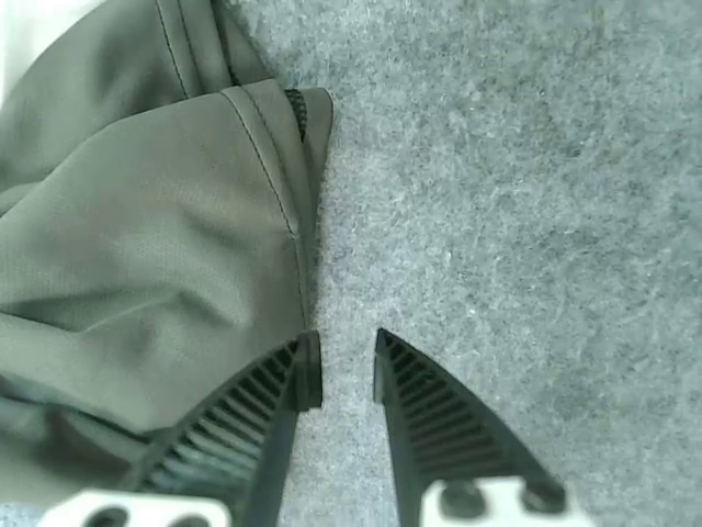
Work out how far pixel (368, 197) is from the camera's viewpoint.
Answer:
approx. 8.5 inches
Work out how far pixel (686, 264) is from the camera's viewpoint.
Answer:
approx. 8.8 inches
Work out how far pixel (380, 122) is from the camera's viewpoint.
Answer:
approx. 8.1 inches
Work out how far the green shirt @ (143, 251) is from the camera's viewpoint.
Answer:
approx. 6.9 inches
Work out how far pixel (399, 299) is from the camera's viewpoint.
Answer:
approx. 9.0 inches
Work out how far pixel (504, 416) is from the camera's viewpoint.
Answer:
approx. 9.7 inches
